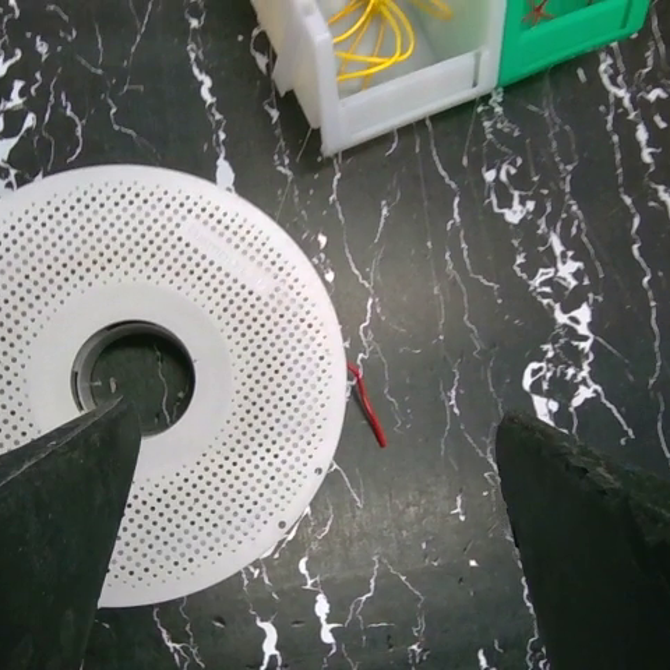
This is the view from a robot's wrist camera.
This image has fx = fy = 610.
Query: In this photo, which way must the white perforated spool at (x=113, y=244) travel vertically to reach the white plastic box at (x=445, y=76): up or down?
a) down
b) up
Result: b
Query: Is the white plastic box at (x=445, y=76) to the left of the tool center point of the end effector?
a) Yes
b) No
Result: b
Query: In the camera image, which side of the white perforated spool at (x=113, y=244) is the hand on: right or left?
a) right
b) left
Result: a
